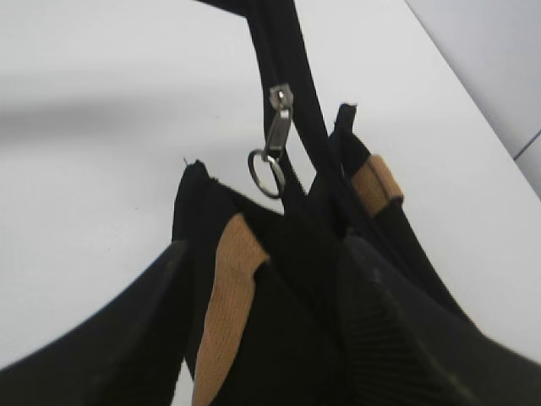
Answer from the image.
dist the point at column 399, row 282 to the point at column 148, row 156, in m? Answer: 0.383m
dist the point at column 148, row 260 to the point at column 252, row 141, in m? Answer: 0.168m
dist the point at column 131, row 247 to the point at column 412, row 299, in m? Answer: 0.334m
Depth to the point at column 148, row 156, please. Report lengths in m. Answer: 0.437m
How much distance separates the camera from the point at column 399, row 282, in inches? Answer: 3.7in
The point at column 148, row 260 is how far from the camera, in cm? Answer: 37.2cm
